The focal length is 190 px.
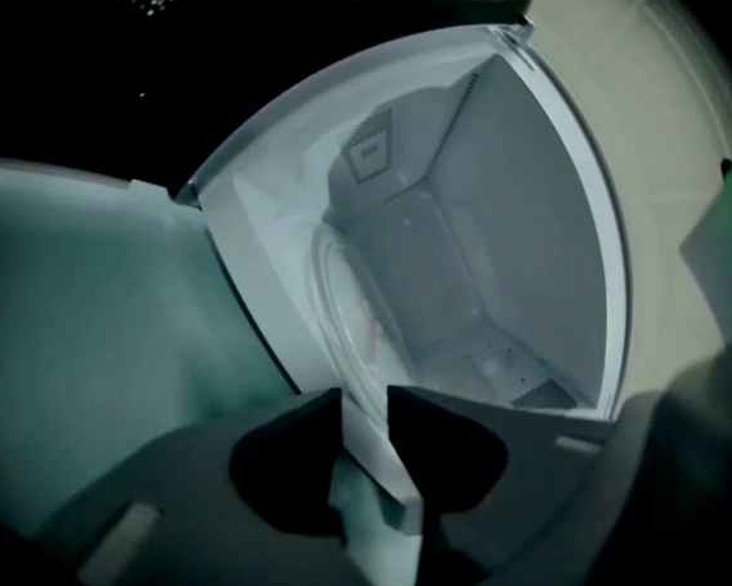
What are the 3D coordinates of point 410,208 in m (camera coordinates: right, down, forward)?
(0.079, -0.149, 0.321)

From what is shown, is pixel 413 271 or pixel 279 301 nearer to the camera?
pixel 279 301

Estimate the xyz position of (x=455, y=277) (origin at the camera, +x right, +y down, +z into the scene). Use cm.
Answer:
(16.3, -2.9, 33.7)

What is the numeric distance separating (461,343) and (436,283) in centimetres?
11.9

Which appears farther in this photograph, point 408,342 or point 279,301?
point 408,342

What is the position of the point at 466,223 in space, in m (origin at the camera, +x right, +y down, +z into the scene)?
(0.149, -0.102, 0.259)

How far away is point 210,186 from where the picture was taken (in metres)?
0.081

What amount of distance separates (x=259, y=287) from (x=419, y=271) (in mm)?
295

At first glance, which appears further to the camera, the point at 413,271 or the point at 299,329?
the point at 413,271

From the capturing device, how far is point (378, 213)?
326 millimetres

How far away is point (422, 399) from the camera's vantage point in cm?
7.1

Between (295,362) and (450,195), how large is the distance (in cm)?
29.4

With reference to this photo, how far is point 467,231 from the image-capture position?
0.874 feet

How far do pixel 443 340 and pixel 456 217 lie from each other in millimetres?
224

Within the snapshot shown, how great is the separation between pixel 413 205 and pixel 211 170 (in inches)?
12.05

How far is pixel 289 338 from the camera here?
0.095 m

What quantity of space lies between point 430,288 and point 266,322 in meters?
0.305

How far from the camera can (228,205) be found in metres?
0.083

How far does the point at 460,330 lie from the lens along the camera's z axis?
1.160 feet

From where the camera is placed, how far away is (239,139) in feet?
0.237

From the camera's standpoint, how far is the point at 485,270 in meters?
0.272
